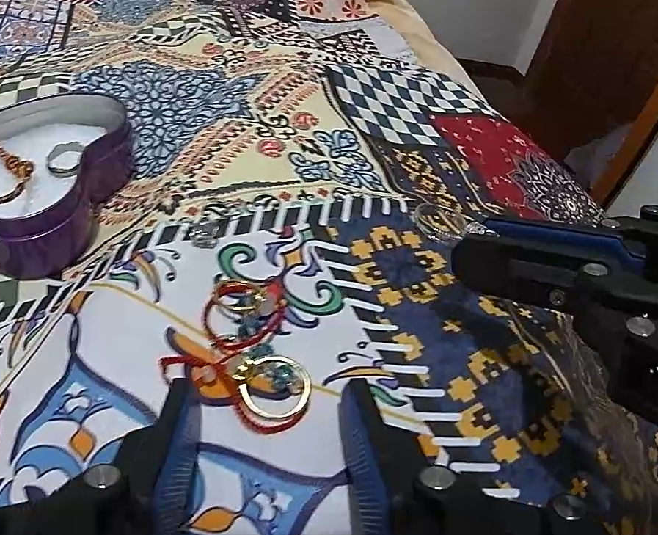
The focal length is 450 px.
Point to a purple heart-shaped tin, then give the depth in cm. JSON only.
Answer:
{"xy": [95, 172], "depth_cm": 18.1}

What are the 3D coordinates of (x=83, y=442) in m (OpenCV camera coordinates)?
(-0.066, 0.048, 0.103)

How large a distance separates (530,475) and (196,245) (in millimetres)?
137

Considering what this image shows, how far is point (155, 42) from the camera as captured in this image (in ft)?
1.032

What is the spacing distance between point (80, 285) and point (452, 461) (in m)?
0.147

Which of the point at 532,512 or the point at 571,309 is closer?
the point at 532,512

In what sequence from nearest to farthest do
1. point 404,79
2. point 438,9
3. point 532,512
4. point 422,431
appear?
point 532,512
point 422,431
point 404,79
point 438,9

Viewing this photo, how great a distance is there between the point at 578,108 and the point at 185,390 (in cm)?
204.3

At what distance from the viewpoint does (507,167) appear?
1.050 ft

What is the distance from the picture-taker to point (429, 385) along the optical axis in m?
0.136

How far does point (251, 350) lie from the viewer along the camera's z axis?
137 mm

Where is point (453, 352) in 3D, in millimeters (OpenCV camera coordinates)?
(42, 28, 145)

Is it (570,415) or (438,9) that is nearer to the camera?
(570,415)

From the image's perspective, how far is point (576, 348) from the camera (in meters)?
0.165

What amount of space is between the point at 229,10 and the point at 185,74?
0.196 metres

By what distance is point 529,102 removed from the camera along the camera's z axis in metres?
1.917

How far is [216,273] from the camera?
157 millimetres

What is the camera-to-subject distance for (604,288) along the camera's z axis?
0.311 ft
